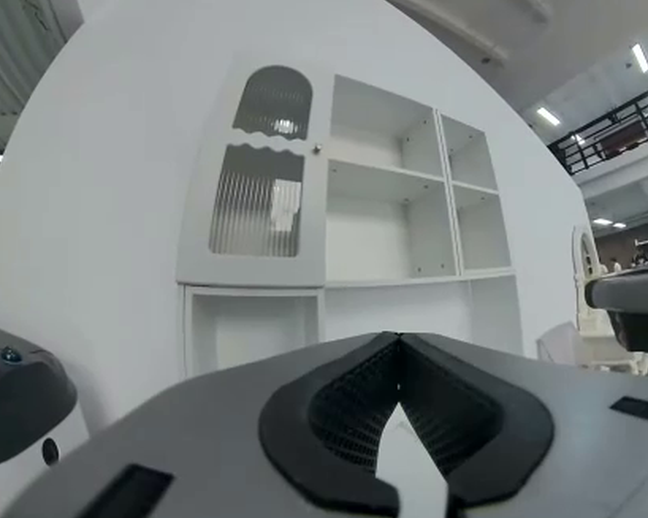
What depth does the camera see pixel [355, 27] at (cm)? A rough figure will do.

Its depth is about 95 cm.

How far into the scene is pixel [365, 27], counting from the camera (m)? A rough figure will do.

0.97 m from the camera.

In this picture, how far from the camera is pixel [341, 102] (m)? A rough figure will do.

It's 0.74 m away.

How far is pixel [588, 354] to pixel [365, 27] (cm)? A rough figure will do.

About 255 cm.

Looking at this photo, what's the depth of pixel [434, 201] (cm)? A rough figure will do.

Maybe 71 cm.

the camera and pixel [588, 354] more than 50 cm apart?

Yes.

